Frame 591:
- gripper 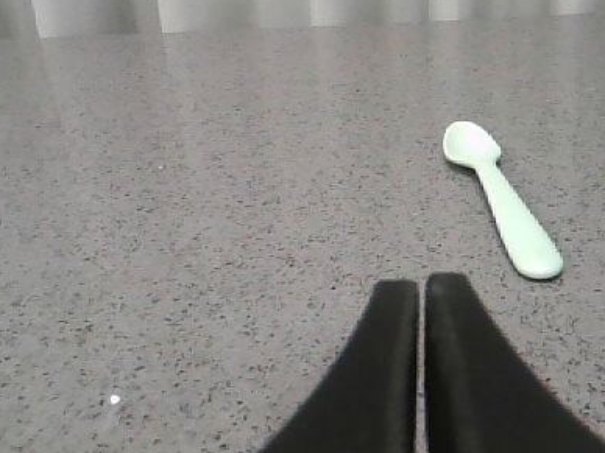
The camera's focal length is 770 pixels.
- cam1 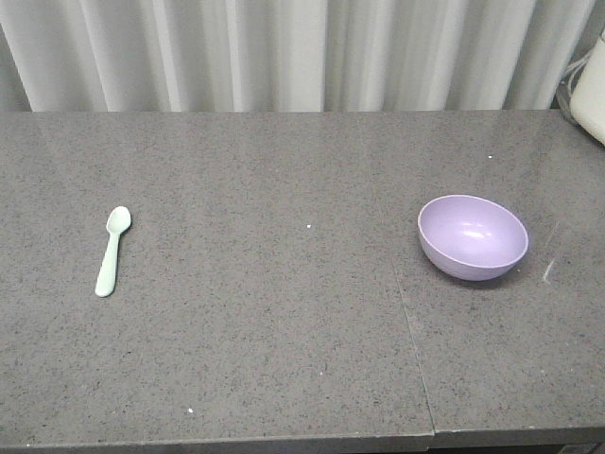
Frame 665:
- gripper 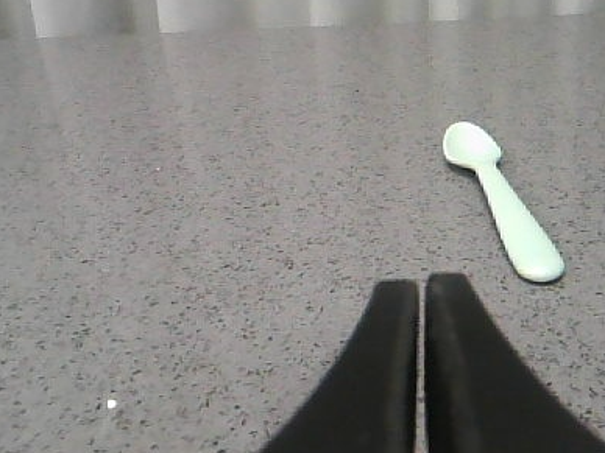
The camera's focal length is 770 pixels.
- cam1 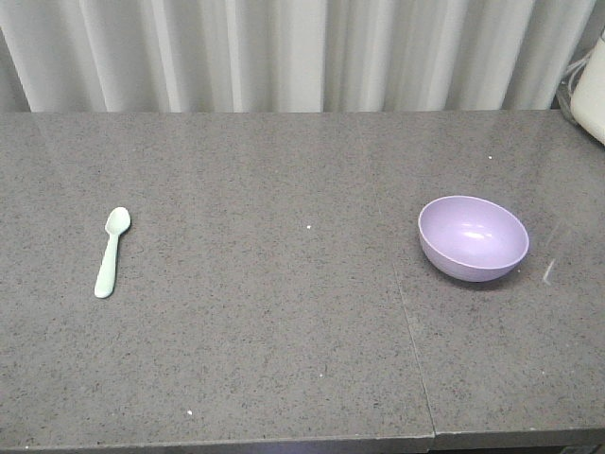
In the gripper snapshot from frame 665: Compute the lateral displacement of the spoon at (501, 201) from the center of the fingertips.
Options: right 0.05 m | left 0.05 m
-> right 0.05 m
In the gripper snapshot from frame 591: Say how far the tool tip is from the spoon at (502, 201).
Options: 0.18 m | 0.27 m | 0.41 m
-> 0.27 m
